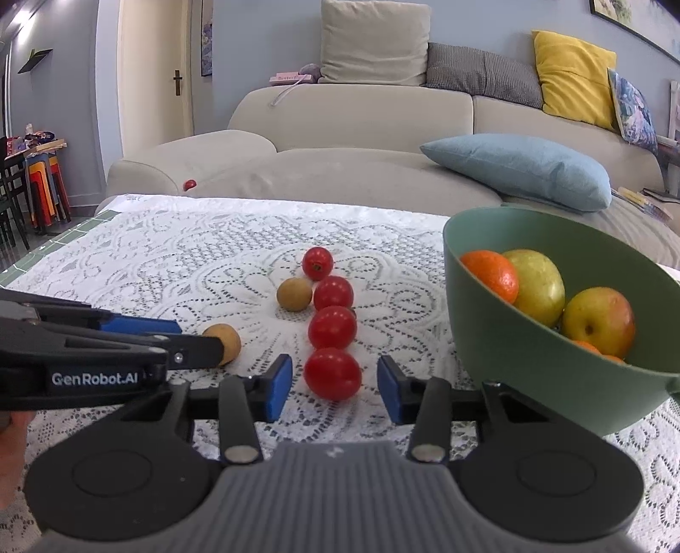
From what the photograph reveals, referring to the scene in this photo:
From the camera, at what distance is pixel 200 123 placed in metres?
2.456

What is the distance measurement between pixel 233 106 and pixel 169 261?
138.3cm

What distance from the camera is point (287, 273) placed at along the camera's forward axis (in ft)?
0.987

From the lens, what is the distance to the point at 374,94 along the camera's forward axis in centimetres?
104.4

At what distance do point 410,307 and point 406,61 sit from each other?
1194 millimetres

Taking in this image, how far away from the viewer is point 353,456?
55 mm

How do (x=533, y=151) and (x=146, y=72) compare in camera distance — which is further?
(x=146, y=72)

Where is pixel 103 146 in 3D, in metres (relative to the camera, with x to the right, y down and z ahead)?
(-1.623, -0.984, 1.633)

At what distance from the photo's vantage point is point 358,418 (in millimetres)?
164

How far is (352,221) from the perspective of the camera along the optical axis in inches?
16.47

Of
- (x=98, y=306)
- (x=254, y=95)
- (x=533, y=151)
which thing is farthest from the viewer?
(x=254, y=95)

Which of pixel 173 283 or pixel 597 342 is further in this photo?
pixel 173 283

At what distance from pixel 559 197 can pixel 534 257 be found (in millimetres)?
478

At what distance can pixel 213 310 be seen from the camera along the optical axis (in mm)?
248

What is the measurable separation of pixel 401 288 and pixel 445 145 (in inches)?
20.58

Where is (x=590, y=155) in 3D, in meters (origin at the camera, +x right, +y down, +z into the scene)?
(0.992, -0.512, 0.861)

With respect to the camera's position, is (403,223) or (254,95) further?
(254,95)

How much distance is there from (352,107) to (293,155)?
16.20 inches

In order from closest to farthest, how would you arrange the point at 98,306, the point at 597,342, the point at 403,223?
the point at 597,342 → the point at 98,306 → the point at 403,223

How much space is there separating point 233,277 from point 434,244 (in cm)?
22.8

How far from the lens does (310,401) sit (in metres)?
0.175

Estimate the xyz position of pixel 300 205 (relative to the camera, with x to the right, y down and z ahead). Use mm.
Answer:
(-54, -126, 482)

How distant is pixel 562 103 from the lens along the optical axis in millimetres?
847
